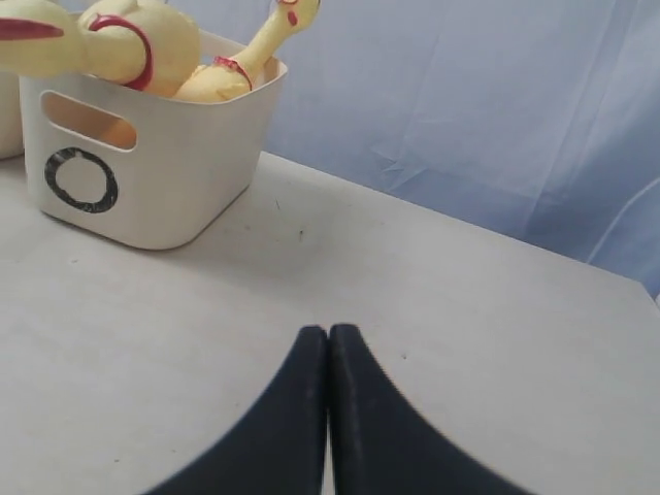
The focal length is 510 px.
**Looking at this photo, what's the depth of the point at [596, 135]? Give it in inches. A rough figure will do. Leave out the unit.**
27

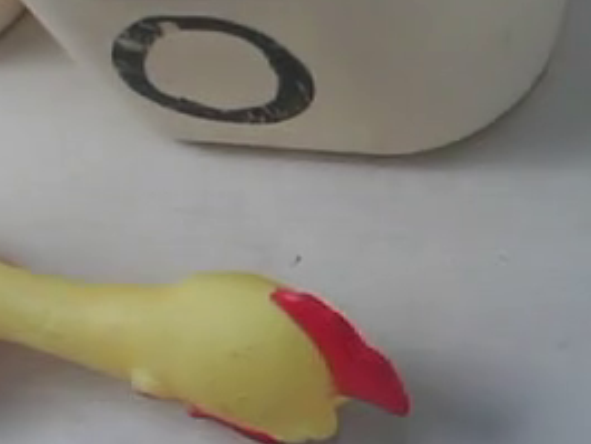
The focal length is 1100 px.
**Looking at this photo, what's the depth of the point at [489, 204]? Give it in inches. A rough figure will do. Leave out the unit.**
13

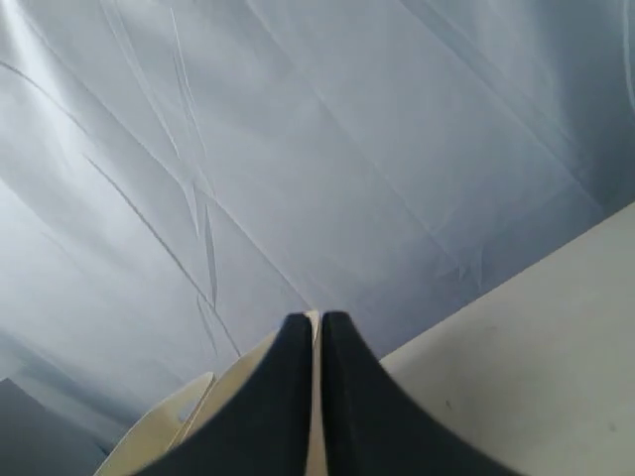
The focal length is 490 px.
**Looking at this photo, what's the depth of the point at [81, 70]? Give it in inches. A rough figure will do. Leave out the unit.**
30

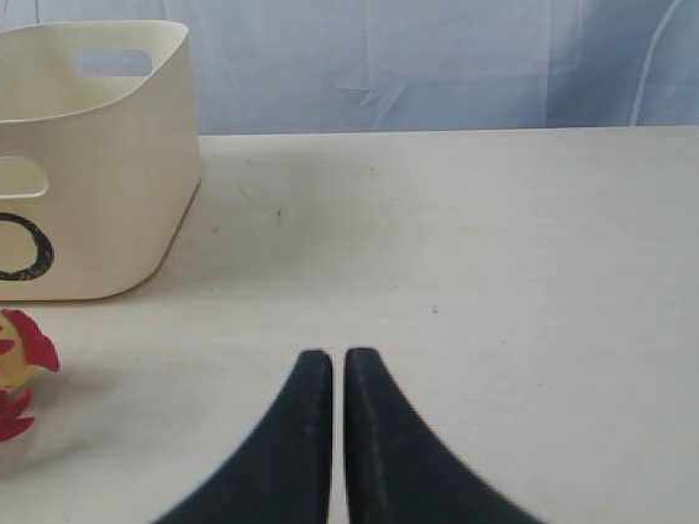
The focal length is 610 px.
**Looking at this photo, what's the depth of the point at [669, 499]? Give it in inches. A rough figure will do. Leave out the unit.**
12

